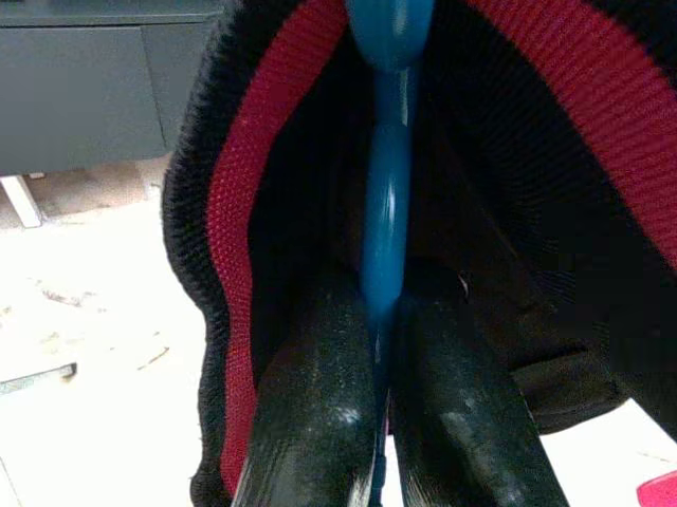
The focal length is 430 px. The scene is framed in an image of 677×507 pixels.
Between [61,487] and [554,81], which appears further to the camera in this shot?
[61,487]

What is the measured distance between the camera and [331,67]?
0.219 feet

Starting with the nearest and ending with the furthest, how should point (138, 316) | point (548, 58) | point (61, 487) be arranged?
point (548, 58), point (61, 487), point (138, 316)

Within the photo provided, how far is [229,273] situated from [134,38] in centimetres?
101.9

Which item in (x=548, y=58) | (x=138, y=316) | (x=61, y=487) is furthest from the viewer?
(x=138, y=316)

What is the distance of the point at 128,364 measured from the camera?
908 millimetres

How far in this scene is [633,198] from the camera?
64 millimetres

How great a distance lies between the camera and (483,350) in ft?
0.208

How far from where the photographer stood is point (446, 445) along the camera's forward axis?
0.180ft

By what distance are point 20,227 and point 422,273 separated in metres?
1.293

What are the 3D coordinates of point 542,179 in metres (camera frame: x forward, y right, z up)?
(0.073, 0.034, 0.013)

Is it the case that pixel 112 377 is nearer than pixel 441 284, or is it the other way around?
pixel 441 284

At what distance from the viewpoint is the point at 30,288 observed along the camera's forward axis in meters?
1.000

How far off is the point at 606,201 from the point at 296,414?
2.23 inches

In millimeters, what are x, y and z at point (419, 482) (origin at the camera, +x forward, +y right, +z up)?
(58, 10, -31)

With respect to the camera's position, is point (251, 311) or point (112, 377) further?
point (112, 377)

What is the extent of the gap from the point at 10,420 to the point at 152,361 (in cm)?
27.0

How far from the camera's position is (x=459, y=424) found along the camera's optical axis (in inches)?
2.18

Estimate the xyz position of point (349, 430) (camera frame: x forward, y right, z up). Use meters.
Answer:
(0.054, 0.001, -0.022)

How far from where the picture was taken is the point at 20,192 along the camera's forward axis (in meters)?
1.019

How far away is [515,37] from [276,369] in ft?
0.193

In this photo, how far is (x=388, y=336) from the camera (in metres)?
0.078

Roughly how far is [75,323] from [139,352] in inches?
6.69
